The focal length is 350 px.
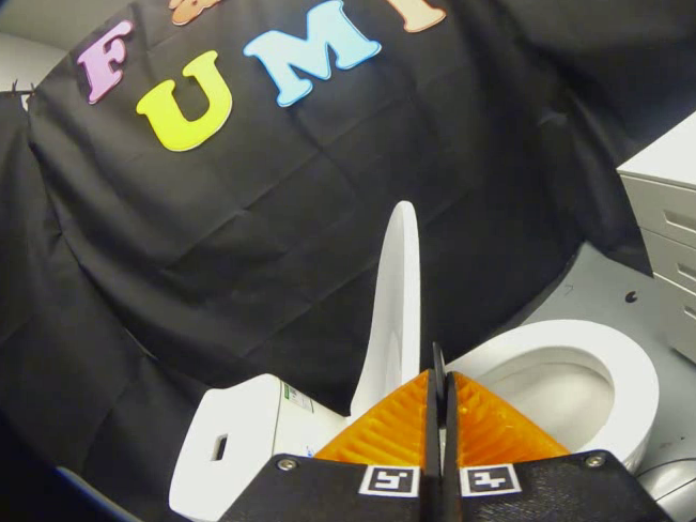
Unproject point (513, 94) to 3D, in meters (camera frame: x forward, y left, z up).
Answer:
(0.918, -0.508, 0.620)

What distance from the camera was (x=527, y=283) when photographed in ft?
3.533

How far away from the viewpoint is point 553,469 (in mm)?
61

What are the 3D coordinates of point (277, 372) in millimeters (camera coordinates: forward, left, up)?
(1090, 250, -416)

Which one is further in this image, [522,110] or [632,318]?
[522,110]

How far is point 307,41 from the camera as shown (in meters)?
0.866

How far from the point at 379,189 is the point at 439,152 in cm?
22.2

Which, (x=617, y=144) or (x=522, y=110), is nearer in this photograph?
(x=617, y=144)

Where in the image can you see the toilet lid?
(396, 297)

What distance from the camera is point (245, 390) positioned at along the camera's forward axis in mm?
504

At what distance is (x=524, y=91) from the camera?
896 millimetres

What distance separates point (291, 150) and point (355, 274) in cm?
44.5

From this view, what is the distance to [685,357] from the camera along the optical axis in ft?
1.501

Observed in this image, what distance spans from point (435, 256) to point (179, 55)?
114.3cm

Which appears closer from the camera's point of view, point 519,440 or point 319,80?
point 519,440

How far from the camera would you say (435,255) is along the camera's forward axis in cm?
101.8

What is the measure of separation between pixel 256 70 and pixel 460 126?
665 millimetres

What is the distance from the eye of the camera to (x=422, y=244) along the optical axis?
1.009m
